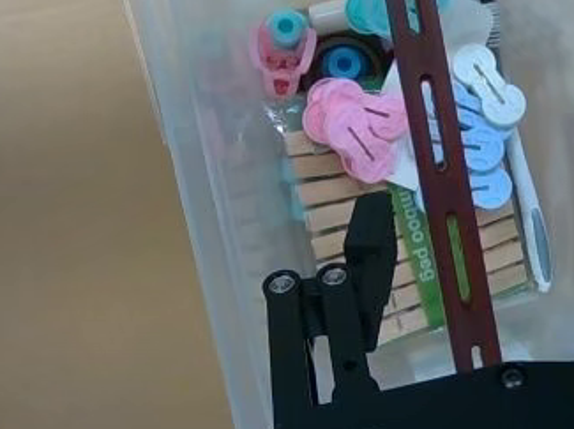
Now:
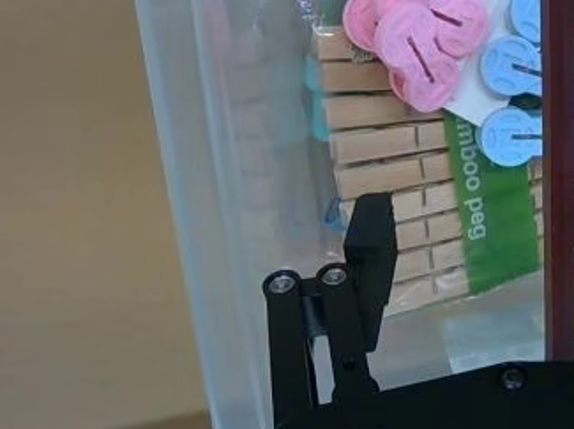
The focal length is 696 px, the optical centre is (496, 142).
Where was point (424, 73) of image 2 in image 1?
[365, 153]
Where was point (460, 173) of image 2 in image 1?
[406, 230]
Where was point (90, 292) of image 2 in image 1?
[129, 371]
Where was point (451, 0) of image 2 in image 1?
[378, 99]
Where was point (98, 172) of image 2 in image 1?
[131, 270]
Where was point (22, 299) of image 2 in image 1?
[75, 383]
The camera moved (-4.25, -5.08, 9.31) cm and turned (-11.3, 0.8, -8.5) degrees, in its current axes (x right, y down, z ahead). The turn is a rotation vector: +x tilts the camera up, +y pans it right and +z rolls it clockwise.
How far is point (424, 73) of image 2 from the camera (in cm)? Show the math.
In image 1: (365, 153)
Lens distortion: small
Corrected for the turn = (365, 153) rotated by (11.3, -0.8, 8.5) degrees = (362, -6)
Shift in y = -6 - 73 = -79 px
Pixels from centre = -6 - 142 = -148 px
Depth = (focal length × move down - pixels from centre × move ahead) / shift = (696 × (-5.08) - (-148) × 9.31) / (-79) = (-3535.68 - (-1377.88)) / (-79) = -2157.8 / (-79) = 27.3 cm
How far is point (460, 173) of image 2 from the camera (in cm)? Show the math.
In image 1: (406, 230)
Lens distortion: small
Corrected for the turn = (406, 230) rotated by (11.3, -0.8, 8.5) degrees = (395, 78)
Shift in y = 78 - 173 = -95 px
Pixels from centre = 78 - 142 = -64 px
Depth = (focal length × move down - pixels from centre × move ahead) / shift = (696 × (-5.08) - (-64) × 9.31) / (-95) = (-3535.68 - (-595.84)) / (-95) = -2939.84 / (-95) = 30.9 cm
